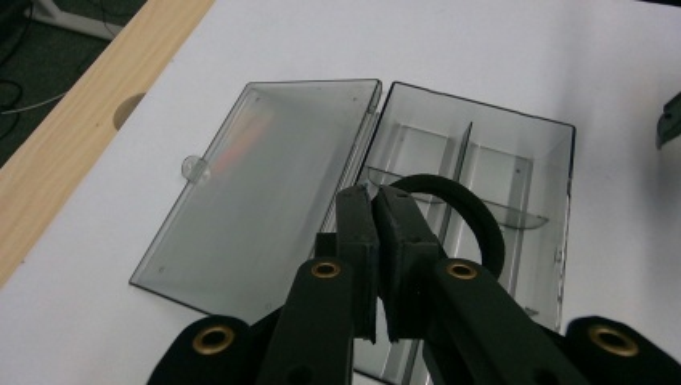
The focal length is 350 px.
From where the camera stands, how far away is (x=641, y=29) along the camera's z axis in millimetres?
314

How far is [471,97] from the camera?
29.0cm

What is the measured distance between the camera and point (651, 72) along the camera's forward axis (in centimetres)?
29.3

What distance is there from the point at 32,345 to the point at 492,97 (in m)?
0.372

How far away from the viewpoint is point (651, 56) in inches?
11.85

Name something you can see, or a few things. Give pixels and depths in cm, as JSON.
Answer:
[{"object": "open compartment box", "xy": [562, 161], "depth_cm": 21.9}]

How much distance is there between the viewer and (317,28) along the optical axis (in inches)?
13.06

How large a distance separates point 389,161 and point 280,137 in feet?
0.291

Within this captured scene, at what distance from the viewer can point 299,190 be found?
0.259 m

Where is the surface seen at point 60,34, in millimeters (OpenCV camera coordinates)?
(-1087, -615, 1341)

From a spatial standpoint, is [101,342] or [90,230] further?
[90,230]

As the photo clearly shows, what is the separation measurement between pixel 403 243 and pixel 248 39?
0.313m

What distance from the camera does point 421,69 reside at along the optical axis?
30.5 centimetres

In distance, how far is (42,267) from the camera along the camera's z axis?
24.0 cm

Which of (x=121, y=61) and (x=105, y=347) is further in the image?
(x=121, y=61)

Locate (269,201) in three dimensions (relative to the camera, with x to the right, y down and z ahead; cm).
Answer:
(-5.3, 0.6, 25.6)

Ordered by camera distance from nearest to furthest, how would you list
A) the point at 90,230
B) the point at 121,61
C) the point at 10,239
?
the point at 90,230 → the point at 10,239 → the point at 121,61

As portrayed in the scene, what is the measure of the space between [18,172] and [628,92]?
1.712 ft
